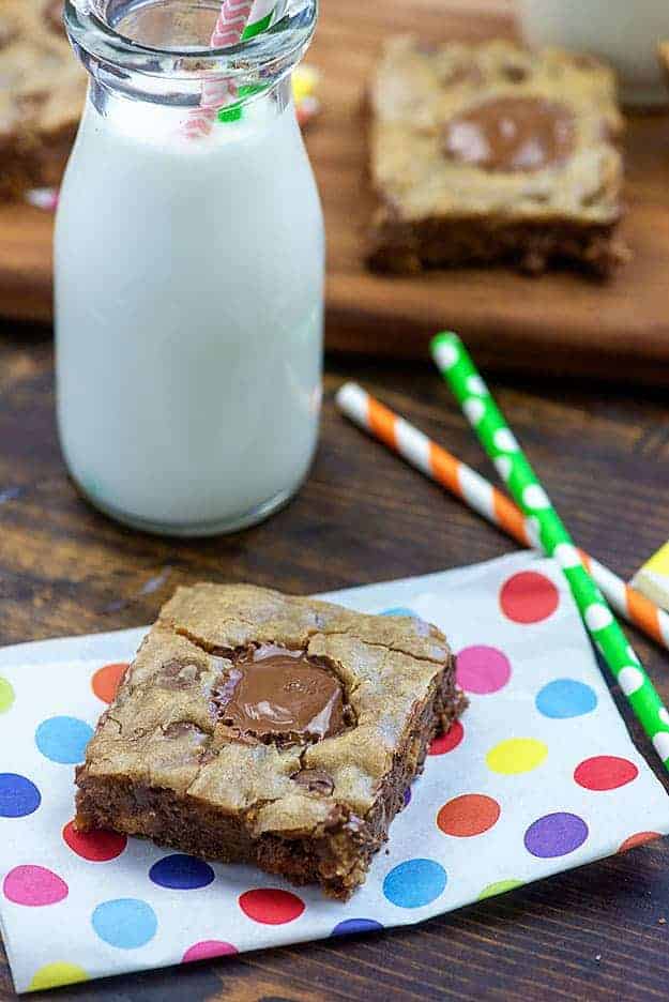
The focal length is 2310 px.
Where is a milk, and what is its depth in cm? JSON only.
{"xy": [187, 314], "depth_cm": 53.7}
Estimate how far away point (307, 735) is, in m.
0.492
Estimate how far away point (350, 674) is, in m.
0.504
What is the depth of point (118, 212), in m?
0.527
